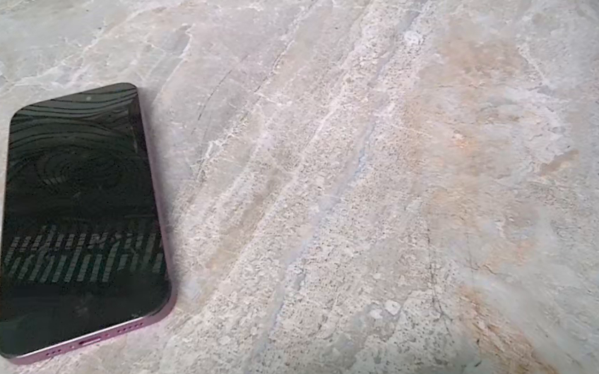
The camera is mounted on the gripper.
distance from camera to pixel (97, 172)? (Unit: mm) Its depth is about 241 millimetres.
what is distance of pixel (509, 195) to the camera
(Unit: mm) Roughly 233 millimetres from the viewpoint.
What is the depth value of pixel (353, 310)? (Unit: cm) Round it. Close to 20 centimetres.
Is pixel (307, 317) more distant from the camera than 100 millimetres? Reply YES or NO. YES
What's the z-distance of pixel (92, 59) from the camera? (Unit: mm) 320 millimetres, roughly.
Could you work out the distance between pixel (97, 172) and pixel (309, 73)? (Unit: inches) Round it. The distance is about 5 inches.
